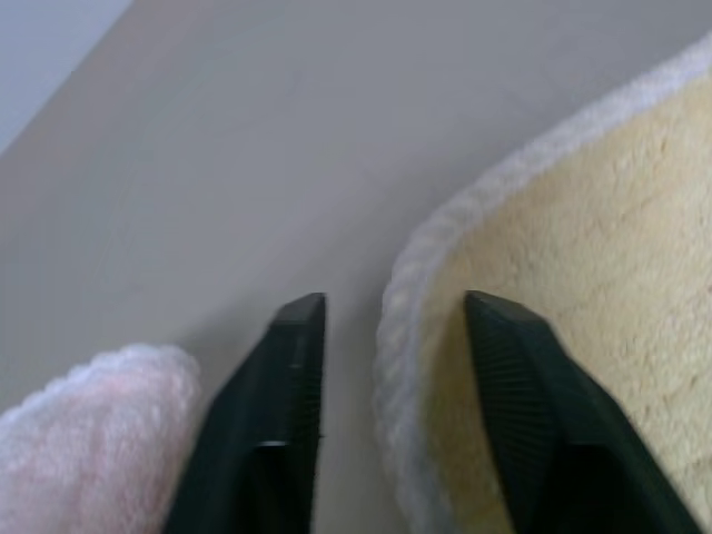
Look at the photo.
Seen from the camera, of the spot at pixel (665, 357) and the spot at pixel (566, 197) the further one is the spot at pixel (566, 197).
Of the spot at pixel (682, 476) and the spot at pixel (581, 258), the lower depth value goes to the spot at pixel (682, 476).
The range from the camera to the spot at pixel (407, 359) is 107 millimetres.
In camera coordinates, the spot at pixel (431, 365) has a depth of 103 millimetres.
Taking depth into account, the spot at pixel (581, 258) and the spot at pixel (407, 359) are 49 millimetres apart.
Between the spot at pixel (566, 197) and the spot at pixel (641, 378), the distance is 48 millimetres.
